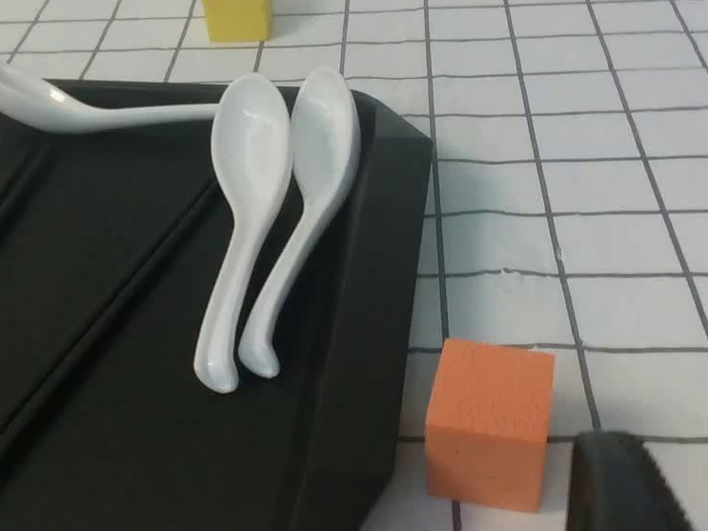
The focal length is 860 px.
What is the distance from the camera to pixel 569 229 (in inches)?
14.52

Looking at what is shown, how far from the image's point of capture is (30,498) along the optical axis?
11.00 inches

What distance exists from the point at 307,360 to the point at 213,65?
242 millimetres

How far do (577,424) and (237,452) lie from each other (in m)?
0.114

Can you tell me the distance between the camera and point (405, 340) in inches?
11.50

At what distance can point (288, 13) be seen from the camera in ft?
1.753

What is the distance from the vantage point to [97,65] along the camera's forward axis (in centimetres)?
50.2

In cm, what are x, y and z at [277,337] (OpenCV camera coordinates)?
(-2.9, 2.7, 32.4)

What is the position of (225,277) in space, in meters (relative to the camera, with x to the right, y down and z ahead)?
(-0.048, 0.005, 0.324)

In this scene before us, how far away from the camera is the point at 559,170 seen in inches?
15.83

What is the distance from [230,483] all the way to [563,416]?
0.114m

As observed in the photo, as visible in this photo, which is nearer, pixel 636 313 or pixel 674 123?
pixel 636 313

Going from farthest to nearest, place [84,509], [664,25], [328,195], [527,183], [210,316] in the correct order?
[664,25], [527,183], [328,195], [210,316], [84,509]

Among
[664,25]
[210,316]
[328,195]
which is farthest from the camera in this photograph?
[664,25]

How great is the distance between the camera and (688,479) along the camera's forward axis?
0.892 feet

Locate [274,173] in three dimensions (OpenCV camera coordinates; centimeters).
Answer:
(-3.3, -3.9, 36.5)

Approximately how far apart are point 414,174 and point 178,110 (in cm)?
13.1

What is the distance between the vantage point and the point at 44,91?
0.430 metres

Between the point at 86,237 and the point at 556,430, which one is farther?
the point at 86,237

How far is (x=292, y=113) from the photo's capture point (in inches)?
15.55

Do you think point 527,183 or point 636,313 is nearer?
point 636,313

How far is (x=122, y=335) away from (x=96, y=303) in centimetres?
2.1

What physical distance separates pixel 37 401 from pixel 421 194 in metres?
0.168
